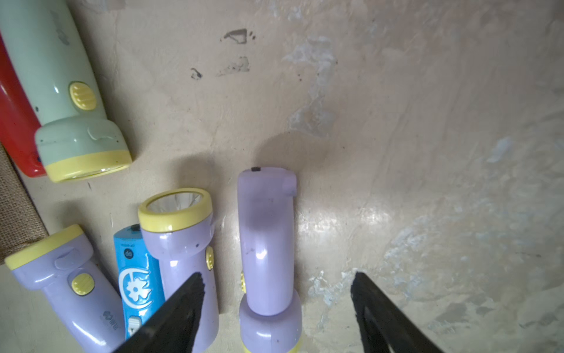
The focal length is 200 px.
Question: In the picture, is the green flashlight at (83,150) further left or further right than the lilac flashlight at (175,214)?
Answer: left

Question: In the photo, compared with the lilac flashlight at (175,214), is the green flashlight at (83,150) down or up?
Answer: up

Question: Say the robot moves its gripper 20 millimetres forward in the direction it's pointing. Would the fingertips end up past where they'd be level with the lilac flashlight at (175,214)? (yes/no)
Answer: no

Question: would the gripper's fingertips end up beyond the green flashlight at (83,150) after going 68 millimetres forward? (yes/no)
Answer: yes

